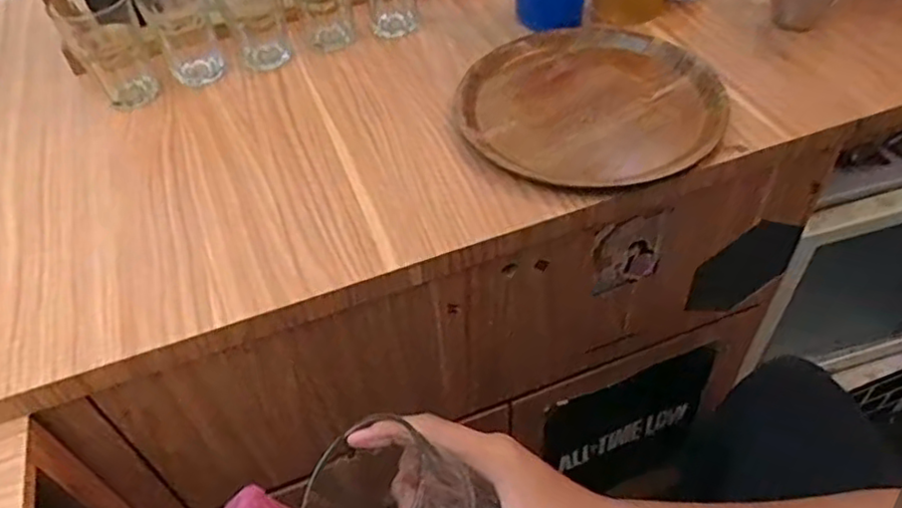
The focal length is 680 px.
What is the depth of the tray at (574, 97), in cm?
77.0
